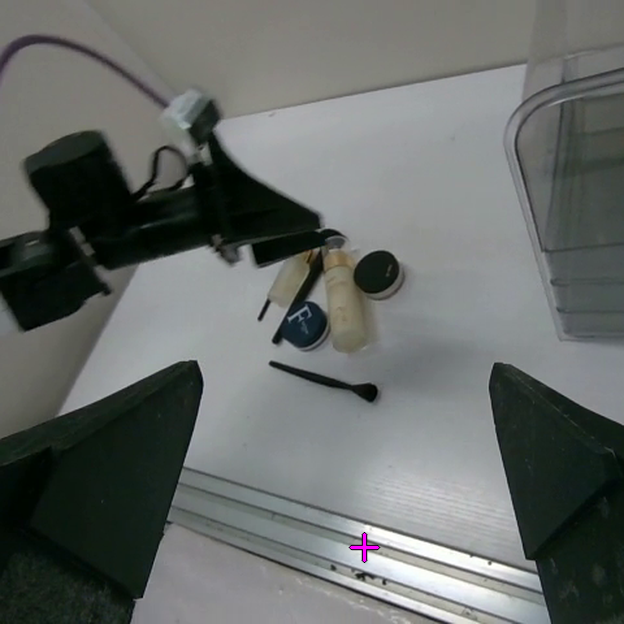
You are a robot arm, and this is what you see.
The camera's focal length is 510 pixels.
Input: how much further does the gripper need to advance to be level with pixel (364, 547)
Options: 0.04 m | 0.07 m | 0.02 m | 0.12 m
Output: 0.07 m
